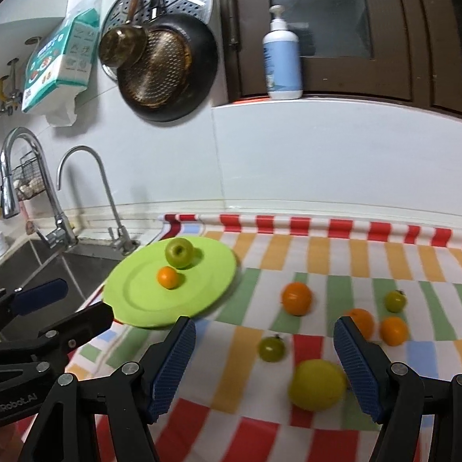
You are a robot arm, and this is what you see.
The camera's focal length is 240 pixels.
Compared with the large yellow-green fruit @ (319,383), the green apple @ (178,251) sits to the left in the photo.
Left/right direction to push the lime-green plate @ (134,294) to the small orange @ (297,294): right.
Camera depth of the small orange @ (297,294) relative to the large yellow-green fruit @ (319,383): farther.
the depth move for the large yellow-green fruit @ (319,383) to reach the green apple, relative to the camera, is farther
the lime-green plate @ (134,294) is the destination; in depth from the camera, the large yellow-green fruit @ (319,383) goes farther
Sliding the small orange @ (297,294) over to the large yellow-green fruit @ (319,383) would move it in the image in this vertical direction: down.
